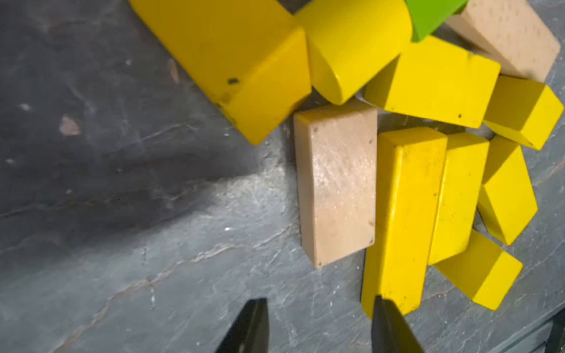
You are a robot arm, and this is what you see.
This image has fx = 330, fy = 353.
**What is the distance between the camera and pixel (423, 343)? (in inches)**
Close to 8.7 in.

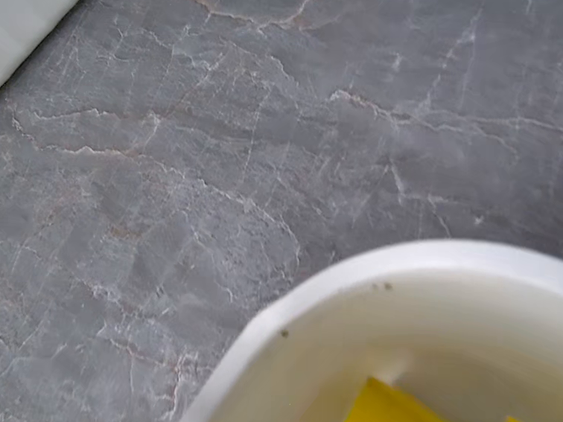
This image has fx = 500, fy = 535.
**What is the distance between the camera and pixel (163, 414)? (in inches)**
Close to 7.2 in.

